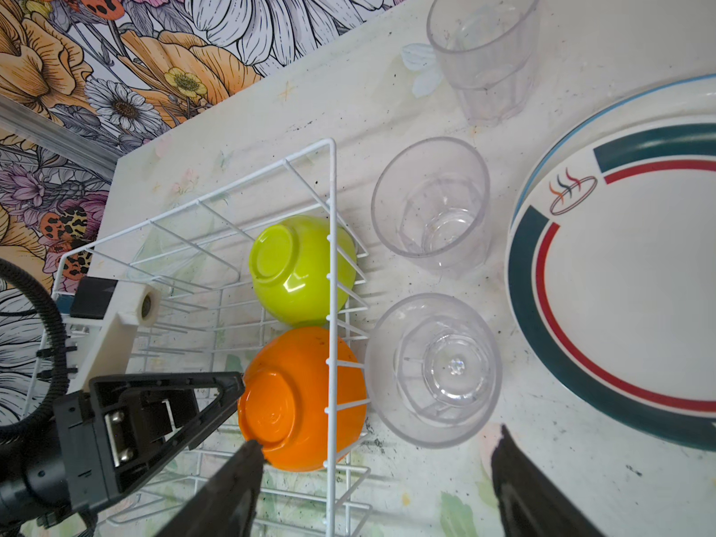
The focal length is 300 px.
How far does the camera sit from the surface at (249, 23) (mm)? 468
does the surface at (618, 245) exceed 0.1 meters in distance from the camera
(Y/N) Y
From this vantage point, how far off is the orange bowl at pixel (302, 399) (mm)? 226
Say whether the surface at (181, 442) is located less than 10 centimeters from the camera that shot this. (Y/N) N
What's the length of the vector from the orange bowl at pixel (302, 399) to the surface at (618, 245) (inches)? 9.5
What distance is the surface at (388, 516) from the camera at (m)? 0.243
